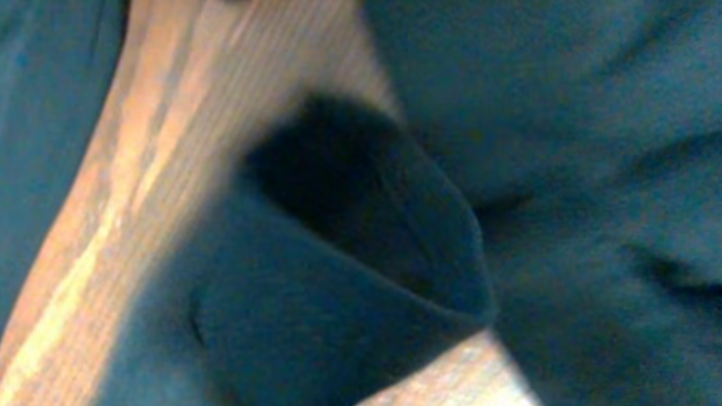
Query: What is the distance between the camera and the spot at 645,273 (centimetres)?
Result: About 14.0 centimetres
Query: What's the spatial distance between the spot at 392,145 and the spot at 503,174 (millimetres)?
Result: About 35 millimetres
